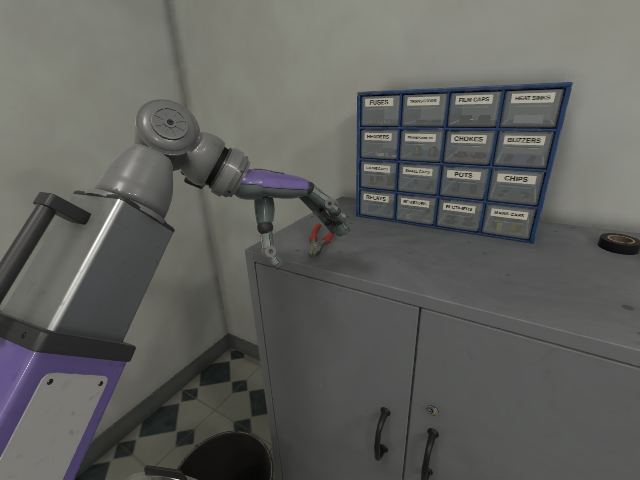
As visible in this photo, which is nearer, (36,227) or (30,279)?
(36,227)

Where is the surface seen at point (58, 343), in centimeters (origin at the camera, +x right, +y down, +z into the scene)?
(-21.2, 8.4, 26.7)

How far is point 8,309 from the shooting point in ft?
0.966

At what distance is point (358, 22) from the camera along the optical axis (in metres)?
0.849

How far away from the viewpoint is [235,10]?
3.340ft

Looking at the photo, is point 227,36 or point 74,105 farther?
point 227,36

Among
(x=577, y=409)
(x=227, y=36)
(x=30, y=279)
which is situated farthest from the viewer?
(x=227, y=36)

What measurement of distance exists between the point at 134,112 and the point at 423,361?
116.2 cm

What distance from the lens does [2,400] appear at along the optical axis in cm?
24.3

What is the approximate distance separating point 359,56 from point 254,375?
1378 millimetres

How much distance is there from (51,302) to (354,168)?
0.841 m

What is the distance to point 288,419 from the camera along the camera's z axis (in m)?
0.851

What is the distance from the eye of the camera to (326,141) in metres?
1.019

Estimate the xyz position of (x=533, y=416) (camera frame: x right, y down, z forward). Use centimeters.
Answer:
(32.1, 26.6, 49.5)

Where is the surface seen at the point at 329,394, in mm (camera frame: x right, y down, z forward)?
(21, 342, 727)

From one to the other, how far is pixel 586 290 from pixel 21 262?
707mm

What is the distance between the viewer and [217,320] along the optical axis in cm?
162.2

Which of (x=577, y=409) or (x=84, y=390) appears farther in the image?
(x=577, y=409)

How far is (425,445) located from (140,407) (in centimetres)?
118.7

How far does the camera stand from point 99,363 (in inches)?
11.94

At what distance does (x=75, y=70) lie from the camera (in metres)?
0.947

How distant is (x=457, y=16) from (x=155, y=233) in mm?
794

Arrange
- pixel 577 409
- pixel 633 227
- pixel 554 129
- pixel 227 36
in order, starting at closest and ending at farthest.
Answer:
pixel 577 409, pixel 554 129, pixel 633 227, pixel 227 36
